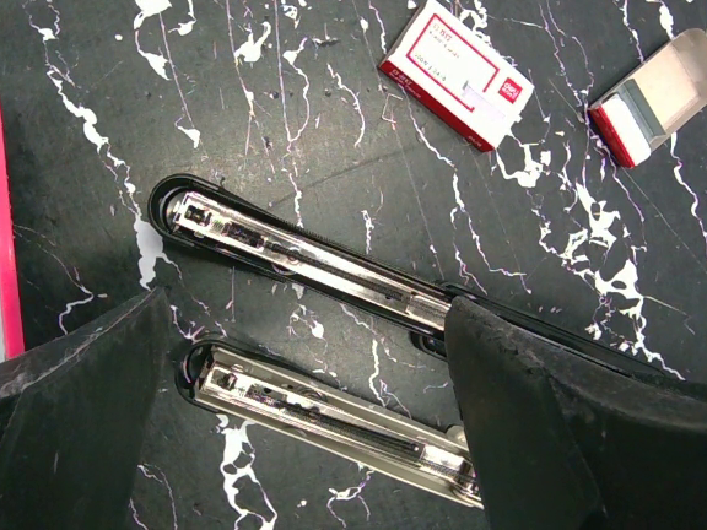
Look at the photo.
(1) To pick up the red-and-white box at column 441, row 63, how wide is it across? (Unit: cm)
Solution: 4.2 centimetres.
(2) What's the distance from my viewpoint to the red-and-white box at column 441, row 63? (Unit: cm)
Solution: 24.8 centimetres.
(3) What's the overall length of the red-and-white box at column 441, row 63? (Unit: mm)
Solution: 69 millimetres.
